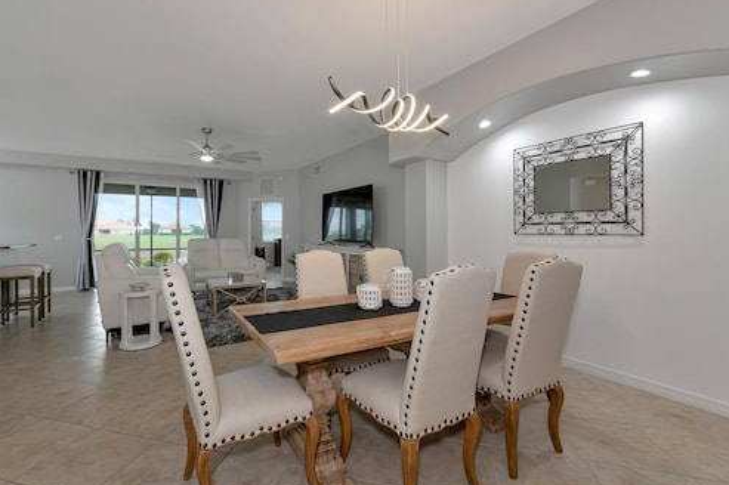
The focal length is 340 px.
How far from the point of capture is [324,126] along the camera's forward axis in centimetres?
459

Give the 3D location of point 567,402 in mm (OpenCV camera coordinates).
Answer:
(1386, 1112, 2612)

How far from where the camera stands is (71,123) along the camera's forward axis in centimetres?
418

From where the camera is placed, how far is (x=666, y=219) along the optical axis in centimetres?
270

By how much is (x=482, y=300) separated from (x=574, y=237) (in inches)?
83.4

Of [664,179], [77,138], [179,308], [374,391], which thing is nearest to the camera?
[179,308]

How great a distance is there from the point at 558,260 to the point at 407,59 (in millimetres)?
2056

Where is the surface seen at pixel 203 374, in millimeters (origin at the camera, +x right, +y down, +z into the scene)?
(-624, 503, 1266)

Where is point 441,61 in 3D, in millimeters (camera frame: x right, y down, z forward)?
(631, -1554, 2933)

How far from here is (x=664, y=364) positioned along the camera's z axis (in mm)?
2745

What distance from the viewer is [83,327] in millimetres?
3943

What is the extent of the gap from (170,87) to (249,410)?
10.7ft

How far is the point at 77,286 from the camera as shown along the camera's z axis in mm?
6290

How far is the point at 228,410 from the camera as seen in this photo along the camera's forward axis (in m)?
1.37

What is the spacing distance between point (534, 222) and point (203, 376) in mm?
3100

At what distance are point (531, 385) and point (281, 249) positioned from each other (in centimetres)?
707

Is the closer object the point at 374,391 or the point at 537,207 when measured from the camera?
the point at 374,391

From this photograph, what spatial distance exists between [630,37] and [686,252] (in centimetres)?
150

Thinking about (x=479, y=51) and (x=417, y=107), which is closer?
(x=479, y=51)

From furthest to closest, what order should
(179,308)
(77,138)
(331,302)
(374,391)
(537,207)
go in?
1. (77,138)
2. (537,207)
3. (331,302)
4. (374,391)
5. (179,308)

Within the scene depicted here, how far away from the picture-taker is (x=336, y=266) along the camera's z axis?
2635mm

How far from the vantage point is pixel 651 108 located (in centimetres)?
269

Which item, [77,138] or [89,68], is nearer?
[89,68]
